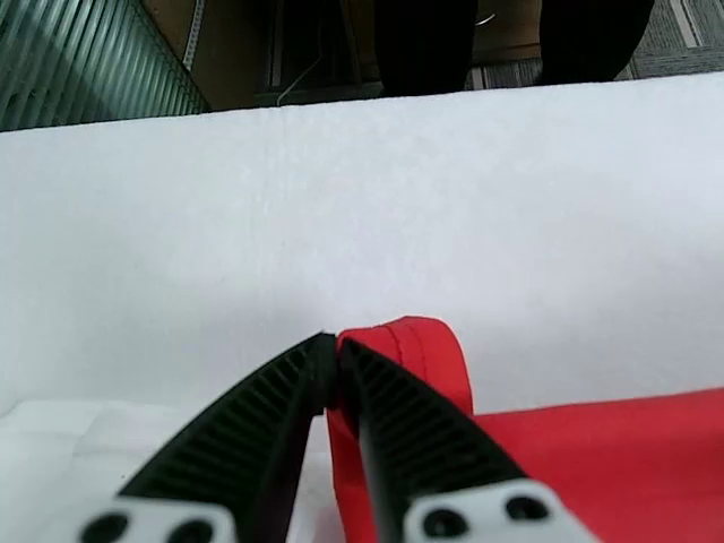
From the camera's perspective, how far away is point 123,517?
7.4 cm

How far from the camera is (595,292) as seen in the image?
22.4 cm

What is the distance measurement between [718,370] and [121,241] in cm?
27.8

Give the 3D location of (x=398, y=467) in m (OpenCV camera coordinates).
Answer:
(0.006, 0.034, 0.088)

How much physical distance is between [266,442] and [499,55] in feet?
3.997

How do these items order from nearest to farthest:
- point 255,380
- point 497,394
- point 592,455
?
point 255,380, point 592,455, point 497,394

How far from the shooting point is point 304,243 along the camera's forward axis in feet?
0.819

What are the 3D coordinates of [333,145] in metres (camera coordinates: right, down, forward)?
(-0.016, -0.067, 0.272)

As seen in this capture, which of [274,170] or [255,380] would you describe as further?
[274,170]

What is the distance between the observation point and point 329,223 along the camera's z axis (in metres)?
0.253

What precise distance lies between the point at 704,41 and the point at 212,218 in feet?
4.114

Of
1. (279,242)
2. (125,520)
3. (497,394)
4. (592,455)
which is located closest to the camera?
(125,520)

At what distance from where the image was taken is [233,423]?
98 millimetres

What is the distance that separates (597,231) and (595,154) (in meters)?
0.043

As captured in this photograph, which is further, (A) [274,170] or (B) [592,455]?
(A) [274,170]

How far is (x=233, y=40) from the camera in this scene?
1305mm

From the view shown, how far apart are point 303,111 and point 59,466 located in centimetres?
20.4

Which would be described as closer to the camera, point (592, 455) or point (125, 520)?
point (125, 520)

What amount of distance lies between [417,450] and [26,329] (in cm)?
23.4

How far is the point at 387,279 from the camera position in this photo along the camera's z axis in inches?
9.33

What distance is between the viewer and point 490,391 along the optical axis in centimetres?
21.2

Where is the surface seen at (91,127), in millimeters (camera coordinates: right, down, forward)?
(-158, -84, 298)

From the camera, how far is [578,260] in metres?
0.230
